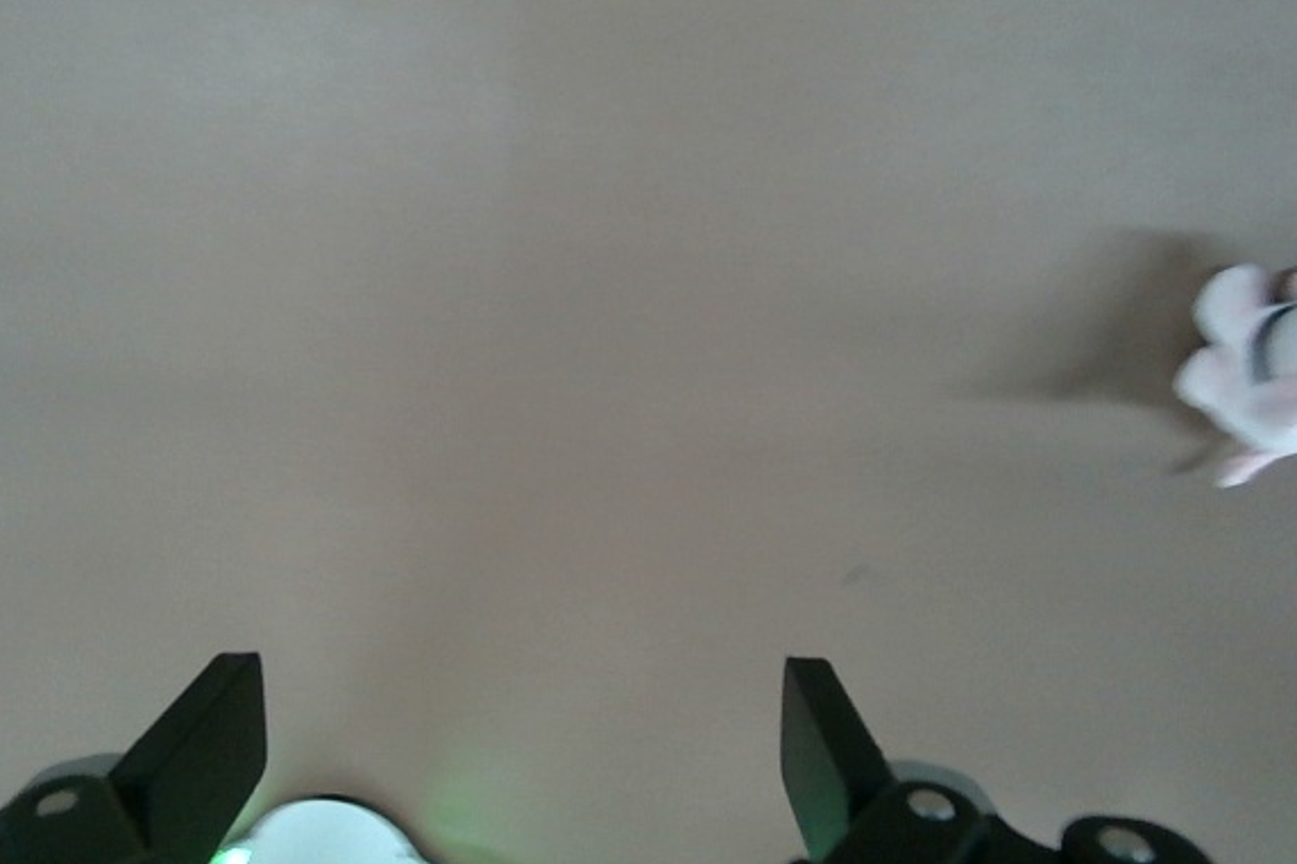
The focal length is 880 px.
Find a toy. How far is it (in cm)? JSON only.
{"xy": [1239, 379], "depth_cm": 54.5}
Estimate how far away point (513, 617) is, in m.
0.673
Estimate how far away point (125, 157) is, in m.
0.609
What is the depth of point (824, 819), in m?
0.124
